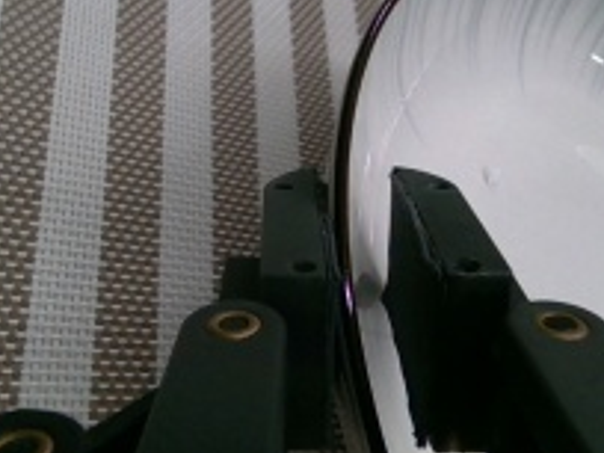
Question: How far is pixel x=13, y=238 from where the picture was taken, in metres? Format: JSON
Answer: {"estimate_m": 0.111}

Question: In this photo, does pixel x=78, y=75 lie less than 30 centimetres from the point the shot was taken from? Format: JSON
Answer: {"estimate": true}

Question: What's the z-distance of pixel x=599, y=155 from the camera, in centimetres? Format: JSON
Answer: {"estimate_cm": 20.6}

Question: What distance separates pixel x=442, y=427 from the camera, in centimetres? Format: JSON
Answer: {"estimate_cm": 8.1}

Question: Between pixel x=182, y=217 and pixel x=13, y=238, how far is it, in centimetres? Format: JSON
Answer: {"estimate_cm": 3.2}

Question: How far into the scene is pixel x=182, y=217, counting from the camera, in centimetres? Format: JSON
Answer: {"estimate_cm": 13.0}

